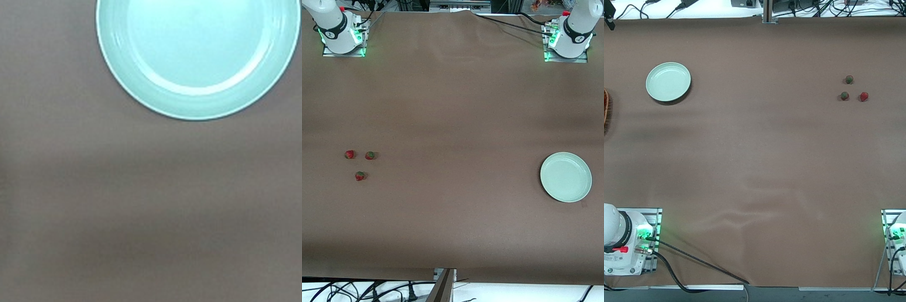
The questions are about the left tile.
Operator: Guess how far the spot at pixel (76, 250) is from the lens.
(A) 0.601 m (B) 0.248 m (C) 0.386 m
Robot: A
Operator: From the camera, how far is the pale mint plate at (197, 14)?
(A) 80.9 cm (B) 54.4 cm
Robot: B
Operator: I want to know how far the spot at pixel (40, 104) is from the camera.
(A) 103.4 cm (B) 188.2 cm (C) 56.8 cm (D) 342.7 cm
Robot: C
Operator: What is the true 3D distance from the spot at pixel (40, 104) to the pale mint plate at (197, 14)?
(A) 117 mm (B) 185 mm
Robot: B
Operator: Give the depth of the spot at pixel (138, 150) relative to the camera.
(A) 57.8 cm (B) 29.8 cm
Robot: A
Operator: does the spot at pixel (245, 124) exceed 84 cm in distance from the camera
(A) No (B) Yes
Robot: A
